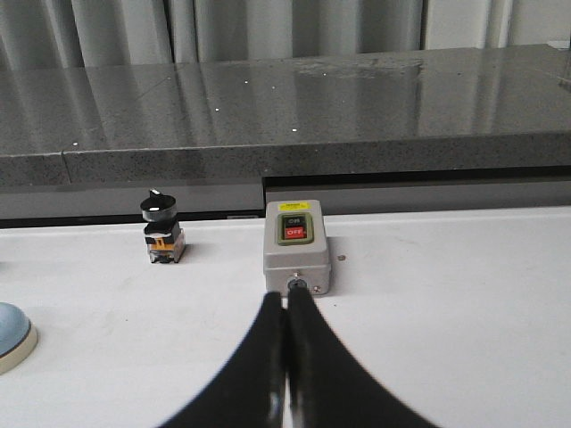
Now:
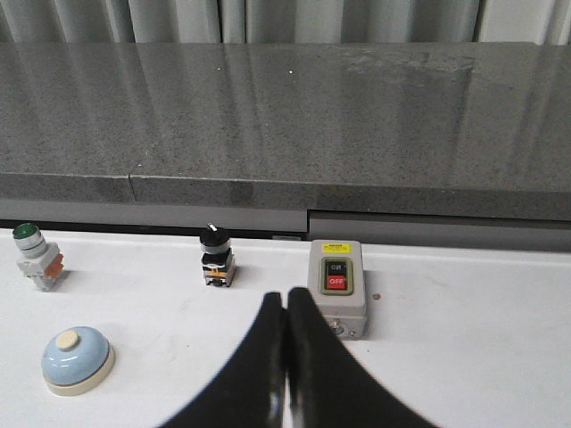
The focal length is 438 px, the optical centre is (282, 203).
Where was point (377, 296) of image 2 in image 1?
[342, 257]
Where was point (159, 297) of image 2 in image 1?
[95, 278]
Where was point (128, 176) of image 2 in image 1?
[61, 153]
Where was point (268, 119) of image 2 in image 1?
[218, 106]
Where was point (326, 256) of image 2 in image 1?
[282, 213]
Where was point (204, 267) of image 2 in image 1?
[147, 237]
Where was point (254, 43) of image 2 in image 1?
[206, 61]
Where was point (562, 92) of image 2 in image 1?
[508, 73]
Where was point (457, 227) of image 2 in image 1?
[420, 188]
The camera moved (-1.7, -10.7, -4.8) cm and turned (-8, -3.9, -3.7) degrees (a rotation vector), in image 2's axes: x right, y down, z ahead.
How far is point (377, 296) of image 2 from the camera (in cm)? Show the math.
In image 1: (342, 257)
Lens distortion: small
Without the rotation = (342, 257) rotated by (8, 3.9, 3.7) degrees = (370, 201)
Shift in y = 201 - 296 = -95 px
Pixels from centre = 201 - 203 = -2 px
Depth = (focal length × move down - pixels from centre × move ahead) / shift = (438 × (-10.7) - (-2) × (-4.8)) / (-95) = (-4686.6 - 9.6) / (-95) = -4696.2 / (-95) = 49.4 cm
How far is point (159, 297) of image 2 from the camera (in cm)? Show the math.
In image 1: (95, 278)
Lens distortion: small
Without the rotation = (95, 278) rotated by (8, 3.9, 3.7) degrees = (129, 204)
Shift in y = 204 - 297 = -93 px
Pixels from centre = 204 - 203 = 1 px
Depth = (focal length × move down - pixels from centre × move ahead) / shift = (438 × (-10.7) - 1 × (-4.8)) / (-93) = (-4686.6 - (-4.8)) / (-93) = -4681.8 / (-93) = 50.3 cm
